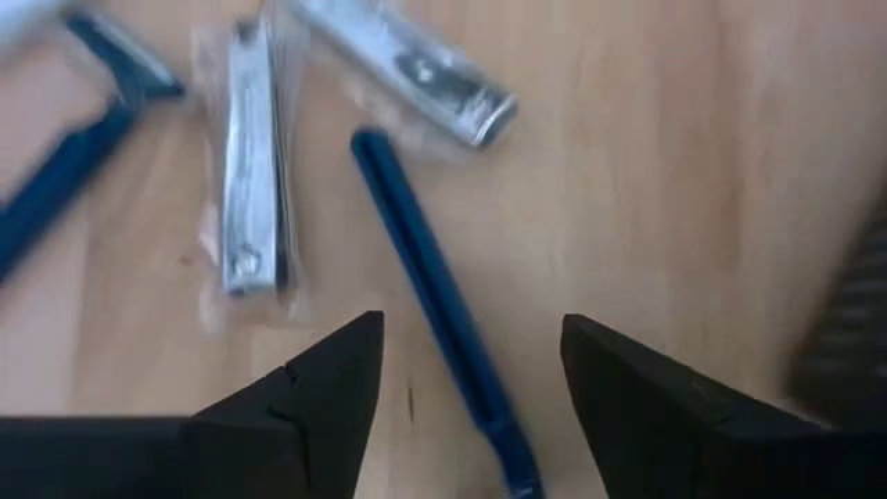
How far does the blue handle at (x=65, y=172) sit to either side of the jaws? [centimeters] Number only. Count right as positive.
-11.7
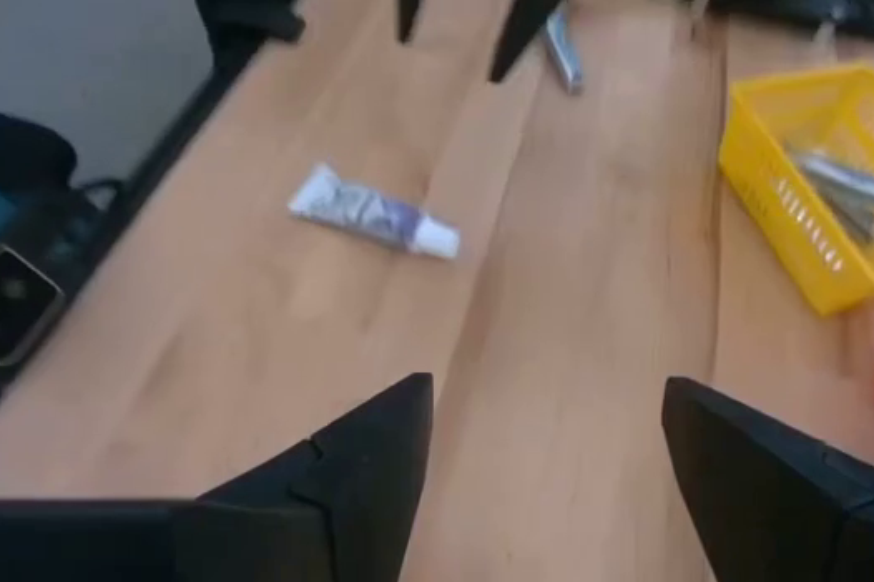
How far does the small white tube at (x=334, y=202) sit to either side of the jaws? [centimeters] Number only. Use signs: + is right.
-11.1
